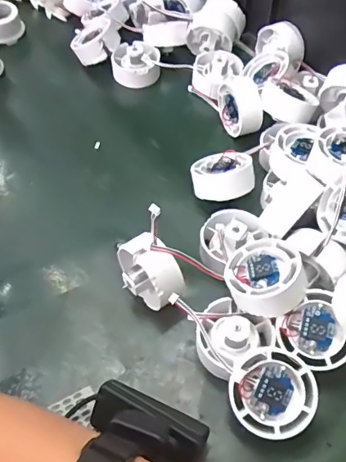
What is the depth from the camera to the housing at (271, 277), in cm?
33.6
